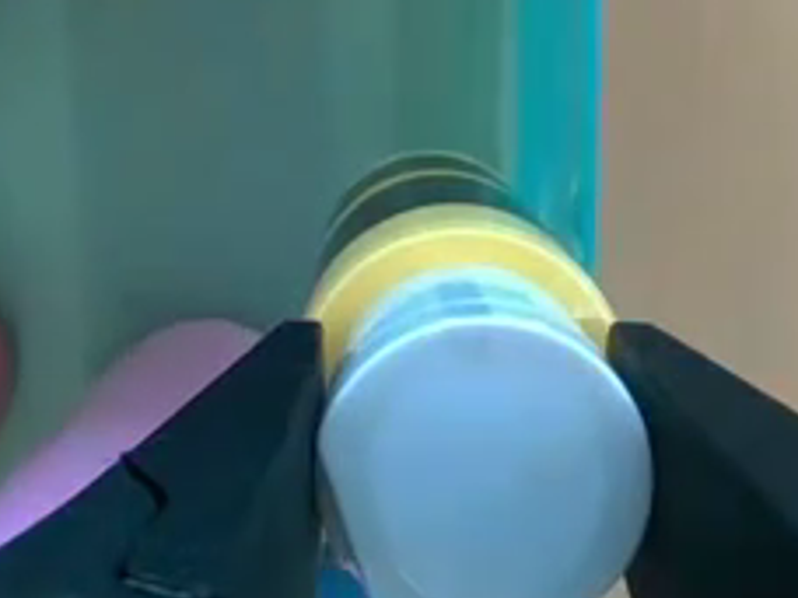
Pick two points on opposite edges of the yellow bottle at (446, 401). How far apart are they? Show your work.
Physical size ~ 2.2 cm
Edges: (327, 411), (624, 388)
Apparent size = sqrt((624 - 327)**2 + (411 - 388)**2) = 298 px
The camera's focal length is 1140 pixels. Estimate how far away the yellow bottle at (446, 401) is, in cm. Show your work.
Distance = focal length * physical size / apparent size = 1140 * 2.2 / 298 = 8.4 cm
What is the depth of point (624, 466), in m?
0.085
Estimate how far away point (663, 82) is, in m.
0.198
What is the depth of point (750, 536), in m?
0.072
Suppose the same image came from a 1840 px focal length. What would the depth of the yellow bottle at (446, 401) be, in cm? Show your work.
Distance = focal length * physical size / apparent size = 1840 * 2.2 / 298 = 13.6 cm
